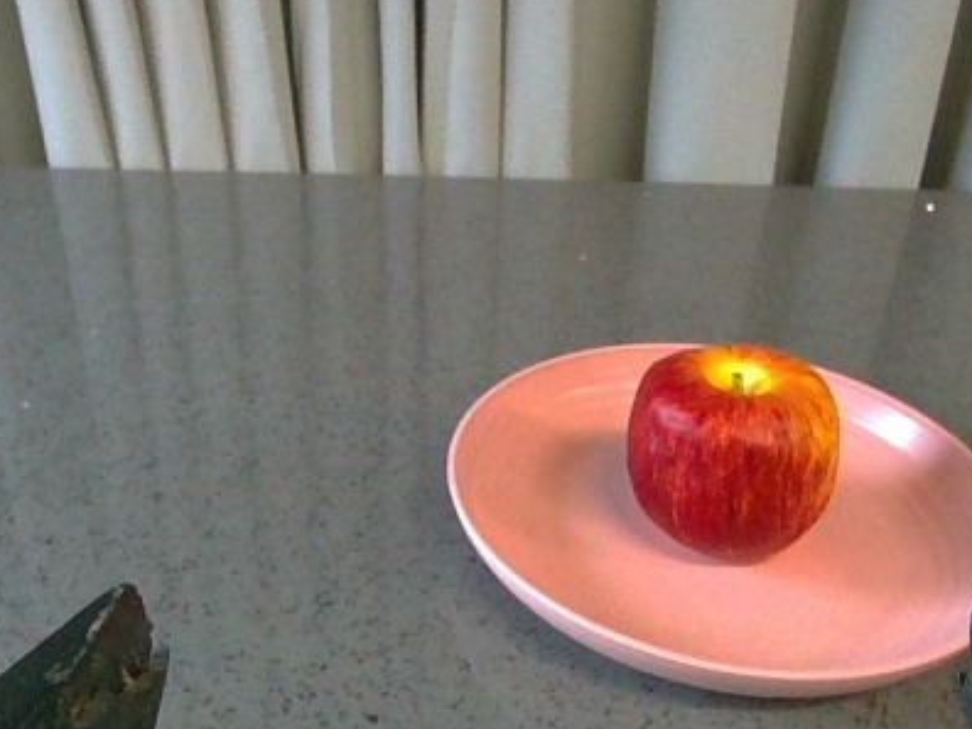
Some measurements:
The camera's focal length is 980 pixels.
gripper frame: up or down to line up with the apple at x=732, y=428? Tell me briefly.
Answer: Move down.
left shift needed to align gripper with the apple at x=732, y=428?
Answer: no
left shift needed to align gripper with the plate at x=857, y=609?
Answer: no
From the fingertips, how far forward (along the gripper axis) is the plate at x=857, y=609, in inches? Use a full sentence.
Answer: The fingertips would come level with the plate at x=857, y=609 after a forward move of 6.3 in.
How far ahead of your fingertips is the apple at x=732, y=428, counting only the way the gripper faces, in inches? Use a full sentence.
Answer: The gripper's remaining advance to be level with the apple at x=732, y=428 is 7.0 in.
